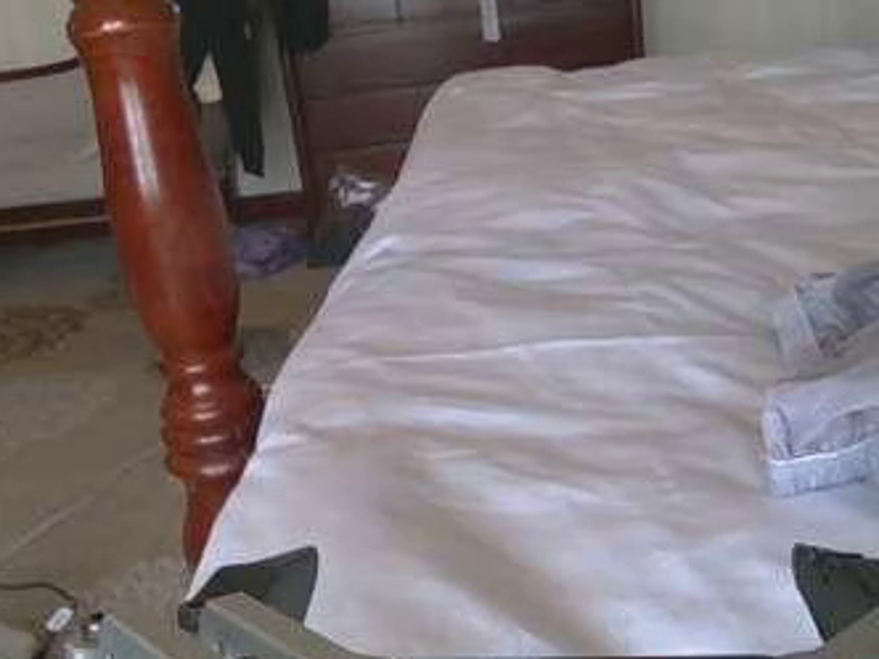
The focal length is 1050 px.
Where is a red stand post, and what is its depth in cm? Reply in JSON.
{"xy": [141, 107], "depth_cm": 84.5}
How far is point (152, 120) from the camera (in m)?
0.85
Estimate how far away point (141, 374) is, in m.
2.49
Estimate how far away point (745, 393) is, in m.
0.52
